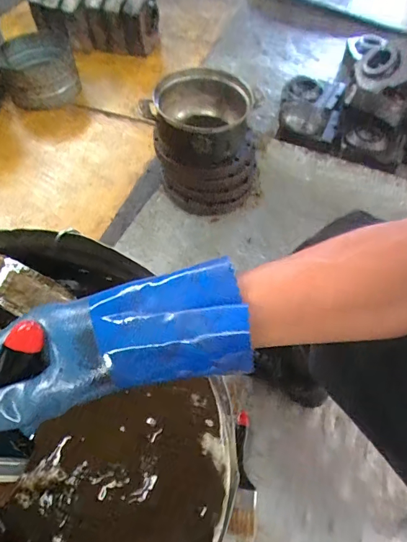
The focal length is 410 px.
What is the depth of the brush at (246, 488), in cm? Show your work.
Edges: (247, 412), (237, 541)
Actual span across the view ~ 24.4 cm
Apparent span = sqrt((247 - 237)**2 + (541 - 412)**2) = 129 px
Distance = focal length * actual span / apparent span = 410 * 24.4 / 129 = 77.6 cm
